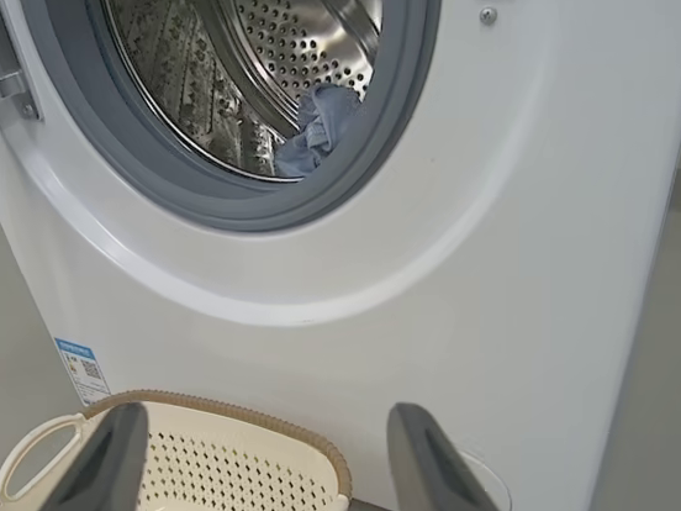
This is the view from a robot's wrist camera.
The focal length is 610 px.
For my depth test, please say which of the spot at pixel x=258, y=286 and the spot at pixel x=241, y=122 is the farther object.
spot at pixel x=241, y=122

From the camera, how far is the washing machine at x=322, y=286 in inches? No need to be exact. Leave out the unit.
18

Taking the spot at pixel x=438, y=121 as the reference, how far behind it is the spot at pixel x=264, y=341 in depth in inches? No need to be exact. Leave out the unit.
5

What depth would a depth sensor at the camera report for the spot at pixel x=281, y=209 in inches? No need to be exact. Leave out the unit.
18

Checking: how far is the spot at pixel x=300, y=278 from my camera right now in inches? No need to be exact. Leave out the unit.
18

